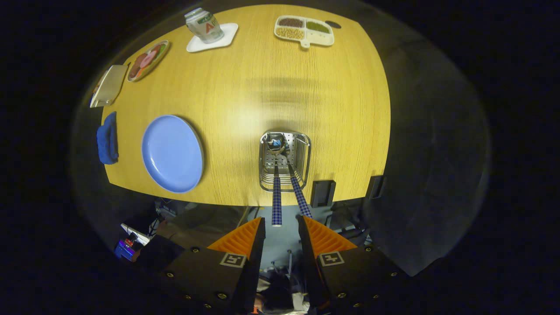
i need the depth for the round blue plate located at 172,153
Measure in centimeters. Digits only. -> 28
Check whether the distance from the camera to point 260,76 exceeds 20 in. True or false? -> false
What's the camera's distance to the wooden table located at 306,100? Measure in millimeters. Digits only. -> 279
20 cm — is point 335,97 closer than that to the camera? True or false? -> false
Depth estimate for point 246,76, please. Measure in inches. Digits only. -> 10
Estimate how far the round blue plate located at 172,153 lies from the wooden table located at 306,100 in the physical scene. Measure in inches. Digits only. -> 14
